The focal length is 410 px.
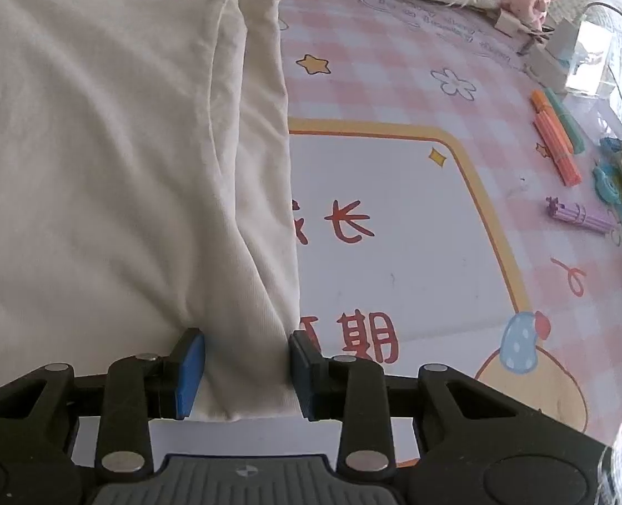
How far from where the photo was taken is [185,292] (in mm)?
145

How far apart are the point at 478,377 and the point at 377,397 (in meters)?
0.144

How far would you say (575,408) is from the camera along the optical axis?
0.664 ft

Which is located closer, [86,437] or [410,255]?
[86,437]

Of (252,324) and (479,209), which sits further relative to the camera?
(479,209)

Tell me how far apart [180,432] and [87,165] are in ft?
0.386

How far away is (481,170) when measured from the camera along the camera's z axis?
27.5 centimetres

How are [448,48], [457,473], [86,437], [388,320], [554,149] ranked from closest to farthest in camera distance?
[457,473], [86,437], [388,320], [554,149], [448,48]

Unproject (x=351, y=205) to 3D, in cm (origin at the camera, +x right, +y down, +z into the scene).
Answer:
(2.3, -2.6, 22.9)

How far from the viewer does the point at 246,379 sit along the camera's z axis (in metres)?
0.137

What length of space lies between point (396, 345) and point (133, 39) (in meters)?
0.215

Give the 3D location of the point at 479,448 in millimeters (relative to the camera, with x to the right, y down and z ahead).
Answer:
(29, 32, 60)

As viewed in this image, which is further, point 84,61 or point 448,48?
point 448,48

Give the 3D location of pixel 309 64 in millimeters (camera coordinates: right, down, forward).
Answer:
(3, -140, 288)

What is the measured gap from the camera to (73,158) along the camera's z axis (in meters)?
0.156

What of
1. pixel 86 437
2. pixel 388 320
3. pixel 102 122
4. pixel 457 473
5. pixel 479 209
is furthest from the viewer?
pixel 479 209

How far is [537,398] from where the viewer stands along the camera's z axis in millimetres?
200

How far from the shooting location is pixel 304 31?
31.3 centimetres

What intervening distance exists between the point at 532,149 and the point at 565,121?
0.245 feet

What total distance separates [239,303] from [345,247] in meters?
0.088

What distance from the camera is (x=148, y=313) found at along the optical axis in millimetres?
142

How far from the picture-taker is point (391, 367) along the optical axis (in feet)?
0.619

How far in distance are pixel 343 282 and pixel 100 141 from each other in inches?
5.19
